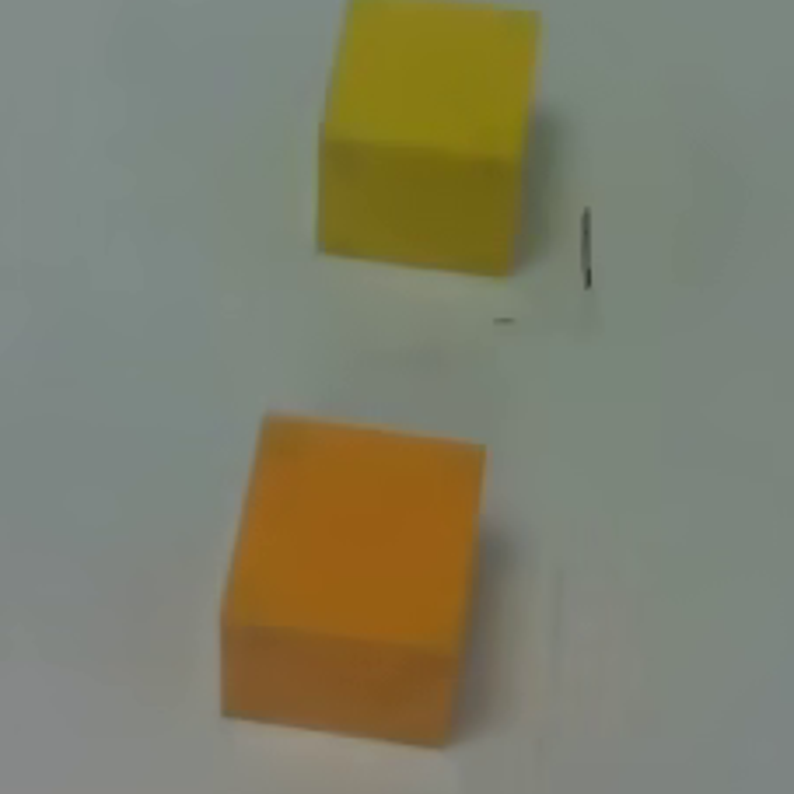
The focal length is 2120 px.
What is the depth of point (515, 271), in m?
0.46
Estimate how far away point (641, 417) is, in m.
0.44
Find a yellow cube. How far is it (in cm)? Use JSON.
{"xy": [431, 124], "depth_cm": 42.4}
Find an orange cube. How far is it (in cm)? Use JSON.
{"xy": [355, 575], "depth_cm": 36.3}
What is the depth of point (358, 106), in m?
0.42
